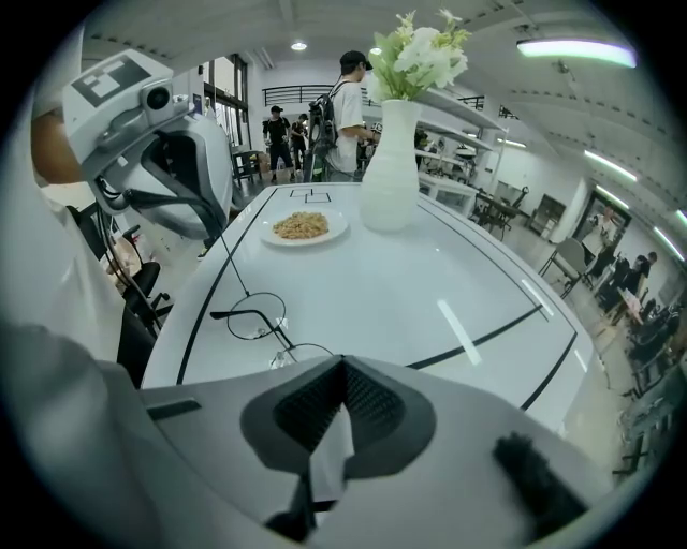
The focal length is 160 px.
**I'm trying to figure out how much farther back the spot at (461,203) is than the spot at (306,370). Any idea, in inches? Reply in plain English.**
Depth-wise, the spot at (461,203) exceeds the spot at (306,370) by 110.3 in.

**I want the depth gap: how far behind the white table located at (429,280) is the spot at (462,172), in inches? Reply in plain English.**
Depth-wise, the spot at (462,172) exceeds the white table located at (429,280) by 75.8 in.

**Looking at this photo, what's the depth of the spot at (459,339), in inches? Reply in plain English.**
The estimated depth of the spot at (459,339) from the camera is 5.1 in.

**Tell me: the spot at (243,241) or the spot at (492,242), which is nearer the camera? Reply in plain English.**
Looking at the spot at (243,241) and the spot at (492,242), the camera sits closer to the spot at (243,241).

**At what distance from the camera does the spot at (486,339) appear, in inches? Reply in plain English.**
Along the camera's viewing axis, the spot at (486,339) is 5.0 in out.

